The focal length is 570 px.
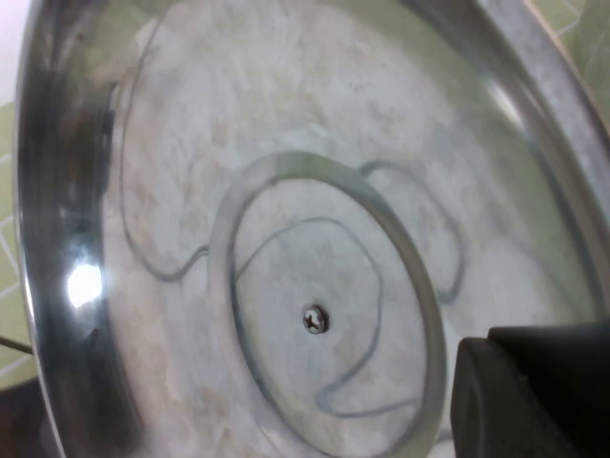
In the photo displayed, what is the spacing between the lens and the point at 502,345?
105 millimetres

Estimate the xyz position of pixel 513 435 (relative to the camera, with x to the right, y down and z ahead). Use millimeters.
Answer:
(28, 26, 77)

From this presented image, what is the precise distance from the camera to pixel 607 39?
13.20 inches

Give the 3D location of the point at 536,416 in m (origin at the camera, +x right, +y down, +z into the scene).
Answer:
(0.033, 0.025, 0.082)

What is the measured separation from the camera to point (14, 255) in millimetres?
355

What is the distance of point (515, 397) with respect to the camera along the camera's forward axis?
0.087 metres

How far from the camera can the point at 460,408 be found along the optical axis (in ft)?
0.354

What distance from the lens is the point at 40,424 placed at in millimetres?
309

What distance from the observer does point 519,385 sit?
0.091 metres

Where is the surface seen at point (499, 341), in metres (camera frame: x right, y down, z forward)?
(0.036, 0.019, 0.106)

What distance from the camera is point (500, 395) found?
88 mm

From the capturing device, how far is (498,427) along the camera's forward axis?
7.9 centimetres
